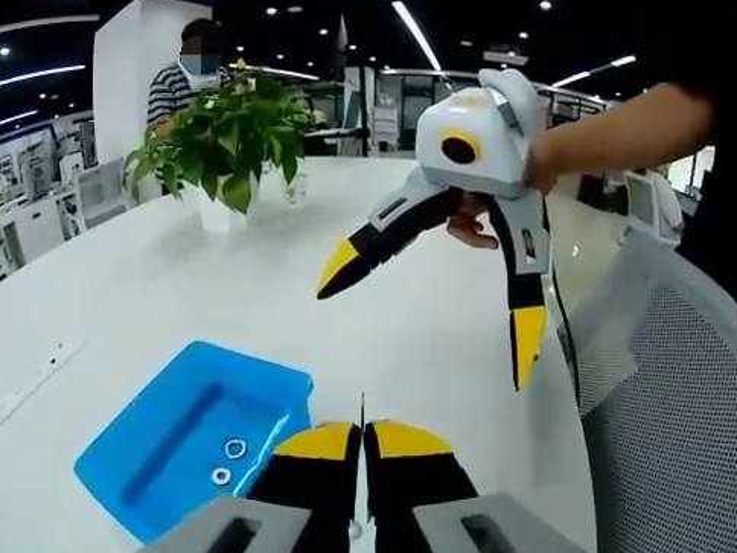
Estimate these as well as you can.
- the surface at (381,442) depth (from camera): 8.9 cm
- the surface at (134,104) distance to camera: 208.5 cm
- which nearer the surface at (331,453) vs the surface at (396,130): The surface at (331,453)
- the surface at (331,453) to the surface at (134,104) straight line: 337.2 cm
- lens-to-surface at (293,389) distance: 23.2 cm
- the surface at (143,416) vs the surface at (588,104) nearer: The surface at (143,416)
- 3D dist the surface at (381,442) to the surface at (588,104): 695.6 cm
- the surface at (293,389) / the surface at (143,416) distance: 12.6 cm
